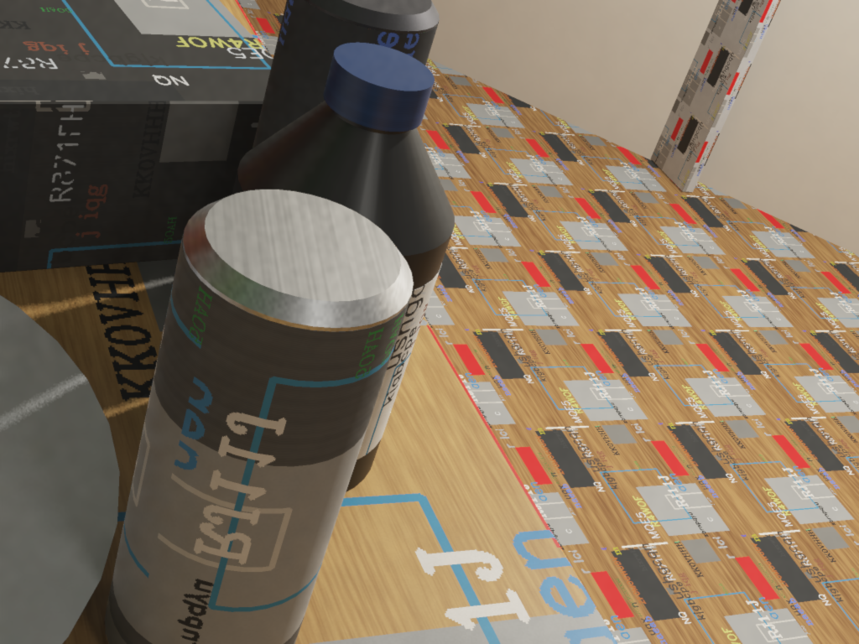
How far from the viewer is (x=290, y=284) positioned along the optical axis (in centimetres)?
26.2

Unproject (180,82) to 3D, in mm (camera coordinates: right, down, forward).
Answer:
(-94, -91, 468)

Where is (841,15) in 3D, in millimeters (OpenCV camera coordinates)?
(892, -663, 2671)

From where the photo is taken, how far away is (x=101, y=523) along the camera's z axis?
347 mm

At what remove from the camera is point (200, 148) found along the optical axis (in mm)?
472

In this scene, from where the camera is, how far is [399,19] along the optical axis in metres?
0.413

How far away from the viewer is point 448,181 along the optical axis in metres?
2.579

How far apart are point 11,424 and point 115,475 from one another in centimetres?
4.1

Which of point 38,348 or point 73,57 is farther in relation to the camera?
point 73,57

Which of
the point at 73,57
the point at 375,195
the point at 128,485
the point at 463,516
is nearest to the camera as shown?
the point at 375,195

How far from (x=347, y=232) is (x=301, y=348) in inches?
1.46

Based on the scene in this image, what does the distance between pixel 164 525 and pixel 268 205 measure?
8.1 cm

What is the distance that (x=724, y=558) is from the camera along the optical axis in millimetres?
1828

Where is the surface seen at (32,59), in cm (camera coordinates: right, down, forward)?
(-14.4, -9.5, 44.8)

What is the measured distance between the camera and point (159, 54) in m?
0.483

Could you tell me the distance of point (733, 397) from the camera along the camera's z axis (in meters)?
2.205

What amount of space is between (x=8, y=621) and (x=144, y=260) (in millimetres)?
202

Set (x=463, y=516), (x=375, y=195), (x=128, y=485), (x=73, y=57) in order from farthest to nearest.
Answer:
(x=73, y=57), (x=463, y=516), (x=128, y=485), (x=375, y=195)

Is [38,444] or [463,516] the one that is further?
[463,516]

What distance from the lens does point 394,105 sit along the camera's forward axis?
0.347m

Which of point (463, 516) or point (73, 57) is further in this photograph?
point (73, 57)

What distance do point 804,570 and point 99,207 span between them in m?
1.610

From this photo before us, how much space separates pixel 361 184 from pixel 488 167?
2363mm
